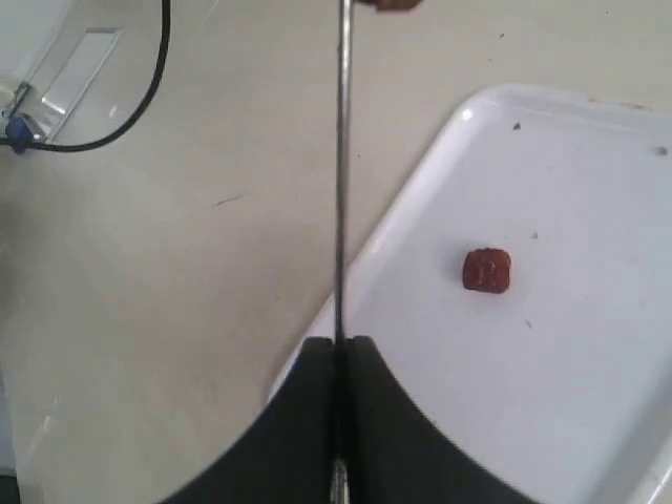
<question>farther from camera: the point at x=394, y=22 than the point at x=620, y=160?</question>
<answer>yes</answer>
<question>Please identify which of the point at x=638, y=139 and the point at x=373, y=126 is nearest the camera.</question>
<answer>the point at x=638, y=139</answer>
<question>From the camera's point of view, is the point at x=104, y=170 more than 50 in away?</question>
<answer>no</answer>
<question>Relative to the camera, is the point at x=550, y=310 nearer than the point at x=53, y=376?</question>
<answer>yes</answer>
